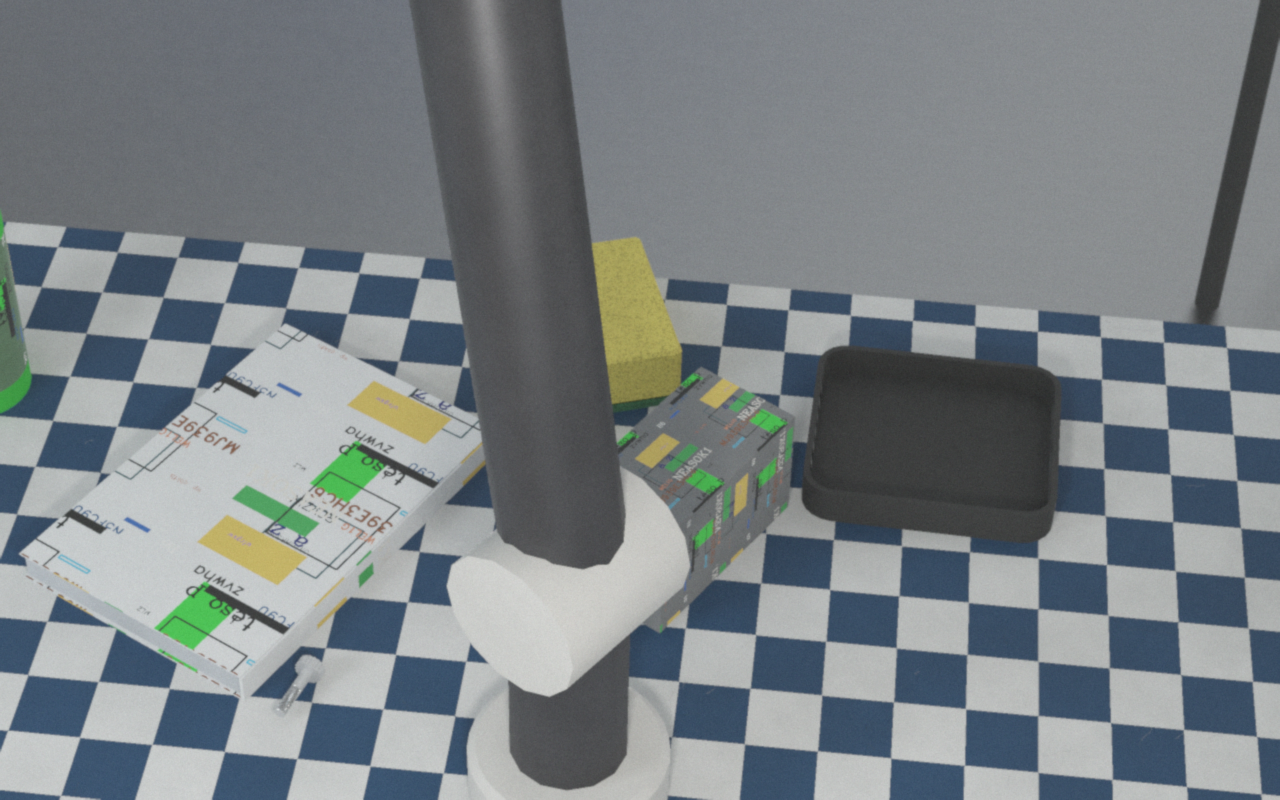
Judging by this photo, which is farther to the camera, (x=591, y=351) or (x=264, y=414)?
(x=264, y=414)

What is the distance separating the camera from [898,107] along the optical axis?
3257mm

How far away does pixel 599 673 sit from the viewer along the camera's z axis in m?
1.21

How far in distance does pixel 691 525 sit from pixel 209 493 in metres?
0.27

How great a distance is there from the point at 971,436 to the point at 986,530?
7.6cm

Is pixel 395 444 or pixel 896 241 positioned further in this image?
pixel 896 241

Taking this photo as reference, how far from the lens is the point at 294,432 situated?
1.46m

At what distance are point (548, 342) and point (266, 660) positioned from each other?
0.34m

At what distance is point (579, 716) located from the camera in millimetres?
1228

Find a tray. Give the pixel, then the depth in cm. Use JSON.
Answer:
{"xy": [933, 444], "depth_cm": 148.4}

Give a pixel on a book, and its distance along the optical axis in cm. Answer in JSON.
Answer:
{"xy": [259, 509], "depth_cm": 141.7}

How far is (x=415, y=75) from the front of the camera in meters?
3.28

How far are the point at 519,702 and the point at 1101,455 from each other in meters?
0.41

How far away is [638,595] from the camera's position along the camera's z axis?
1.19m

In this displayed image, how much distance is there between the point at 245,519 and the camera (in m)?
1.41

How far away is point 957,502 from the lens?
1452mm

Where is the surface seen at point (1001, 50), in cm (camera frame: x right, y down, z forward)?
(45.2, -43.7, 334.7)

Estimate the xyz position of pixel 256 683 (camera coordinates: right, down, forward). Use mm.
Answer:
(-193, 143, 1348)

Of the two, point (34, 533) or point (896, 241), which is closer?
point (34, 533)
